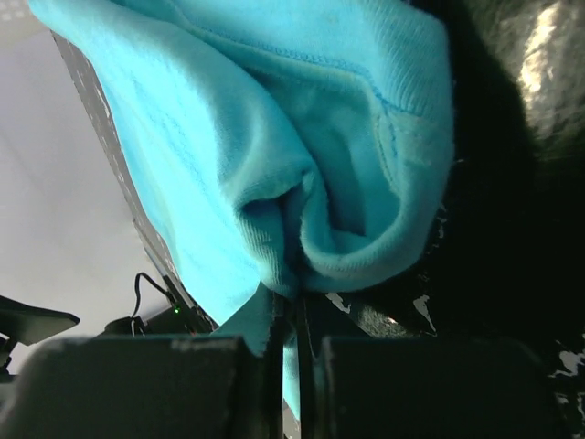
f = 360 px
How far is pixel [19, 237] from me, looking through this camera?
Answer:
It's roughly 27.2 in from the lens.
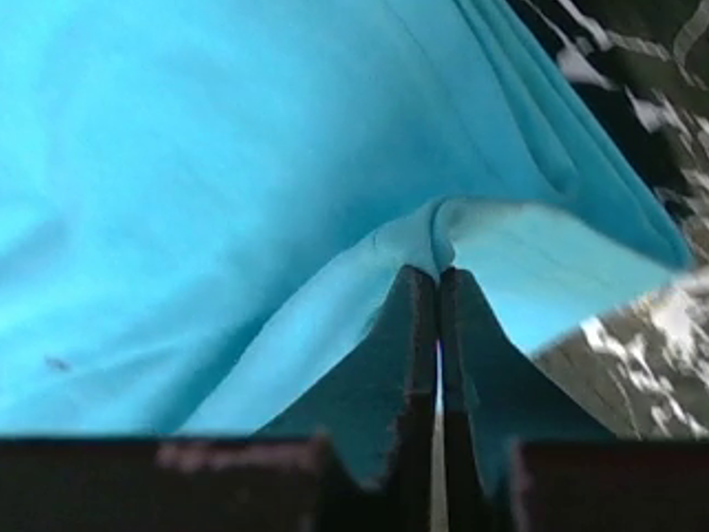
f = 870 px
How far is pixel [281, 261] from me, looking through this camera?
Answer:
It's roughly 9.5 in from the lens.
